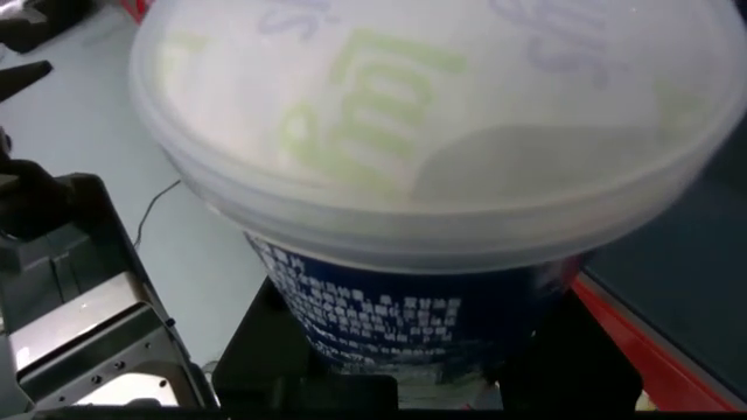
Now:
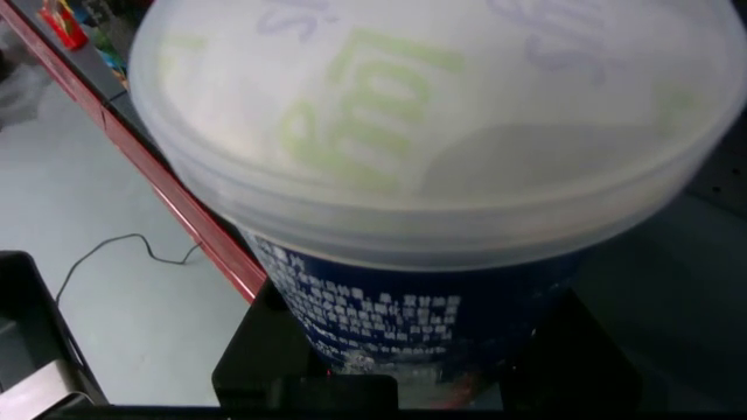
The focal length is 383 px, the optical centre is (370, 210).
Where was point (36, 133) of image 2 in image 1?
[114, 73]
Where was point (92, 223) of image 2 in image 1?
[168, 161]
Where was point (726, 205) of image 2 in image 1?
out of view
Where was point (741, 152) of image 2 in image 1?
out of view
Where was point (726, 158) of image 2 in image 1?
out of view
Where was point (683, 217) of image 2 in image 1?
out of view
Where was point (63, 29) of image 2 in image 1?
out of view
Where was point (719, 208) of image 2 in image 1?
out of view
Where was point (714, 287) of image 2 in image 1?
out of view
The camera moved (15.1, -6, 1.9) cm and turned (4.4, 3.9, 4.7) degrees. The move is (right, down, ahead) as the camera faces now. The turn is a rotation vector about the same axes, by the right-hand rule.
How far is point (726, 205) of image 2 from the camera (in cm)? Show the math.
Match in image 1: out of view, so can't triangulate
Depth ≈ 29.7 cm
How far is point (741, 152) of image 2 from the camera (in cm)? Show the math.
Match in image 1: out of view, so can't triangulate
Depth ≈ 27.0 cm
